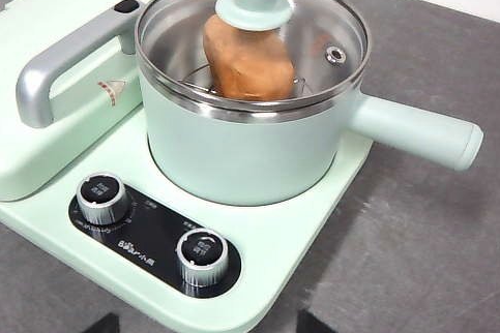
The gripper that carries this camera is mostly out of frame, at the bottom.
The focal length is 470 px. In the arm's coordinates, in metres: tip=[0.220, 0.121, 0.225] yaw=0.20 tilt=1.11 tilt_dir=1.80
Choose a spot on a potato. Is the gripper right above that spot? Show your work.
Potato: at (248, 56)
Where the gripper would land: below the image
Gap right in the image: about 0.025 m
Gap up in the image: about 0.234 m
Image right, in the arm's axes = (cos(yaw), sin(yaw)) = (cos(0.20), sin(0.20)) = (0.980, 0.199)
Image up, in the arm's axes = (-sin(yaw), cos(yaw)) = (-0.199, 0.980)
Move = gap right * image right + gap up * image up = 0.025 * (0.980, 0.199) + 0.234 * (-0.199, 0.980) = (-0.022, 0.234) m
New position = tip + move = (0.220, 0.121) + (-0.022, 0.234) = (0.198, 0.355) m
Distance to move = sqrt((-0.022)^2 + 0.234^2) = 0.235 m
Lined up (within 0.02 m)? 0.235 >= 0.02, so no
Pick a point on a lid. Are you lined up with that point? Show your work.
Lid: at (255, 36)
Where the gripper would land: below the image
Gap right in the image: about 0.029 m
Gap up in the image: about 0.237 m
Image right, in the arm's axes = (cos(yaw), sin(yaw)) = (cos(0.20), sin(0.20)) = (0.980, 0.199)
Image up, in the arm's axes = (-sin(yaw), cos(yaw)) = (-0.199, 0.980)
Move = gap right * image right + gap up * image up = 0.029 * (0.980, 0.199) + 0.237 * (-0.199, 0.980) = (-0.019, 0.238) m
New position = tip + move = (0.220, 0.121) + (-0.019, 0.238) = (0.201, 0.359) m
Distance to move = sqrt((-0.019)^2 + 0.238^2) = 0.239 m
Lined up (within 0.02 m)? 0.239 >= 0.02, so no
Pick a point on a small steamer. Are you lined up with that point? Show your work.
Small steamer: at (244, 150)
Where the gripper would land: below the image
Gap right in the image: about 0.020 m
Gap up in the image: about 0.169 m
Image right, in the arm's axes = (cos(yaw), sin(yaw)) = (cos(0.20), sin(0.20)) = (0.980, 0.199)
Image up, in the arm's axes = (-sin(yaw), cos(yaw)) = (-0.199, 0.980)
Move = gap right * image right + gap up * image up = 0.020 * (0.980, 0.199) + 0.169 * (-0.199, 0.980) = (-0.014, 0.170) m
New position = tip + move = (0.220, 0.121) + (-0.014, 0.170) = (0.206, 0.291) m
Distance to move = sqrt((-0.014)^2 + 0.170^2) = 0.171 m
Lined up (within 0.02 m)? 0.171 >= 0.02, so no
